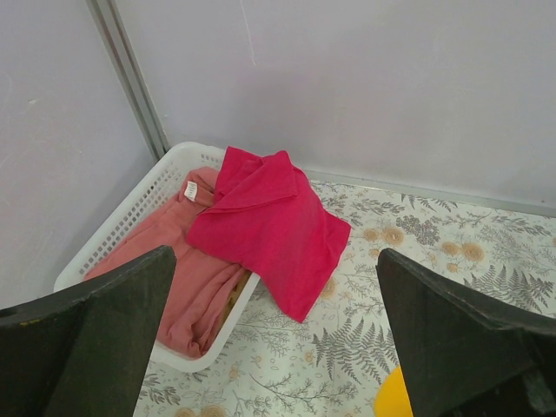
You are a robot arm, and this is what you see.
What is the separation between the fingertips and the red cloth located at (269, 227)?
36.6 centimeters

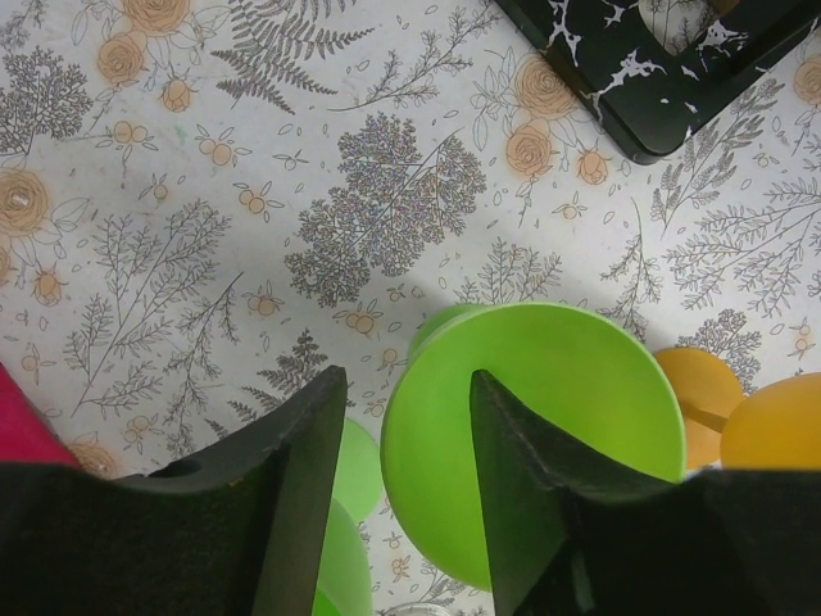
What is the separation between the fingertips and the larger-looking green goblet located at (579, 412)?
5.4 centimeters

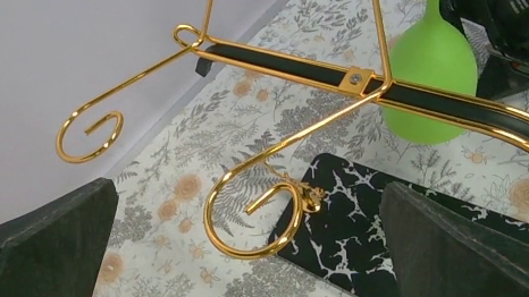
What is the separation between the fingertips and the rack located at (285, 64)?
16.9 centimeters

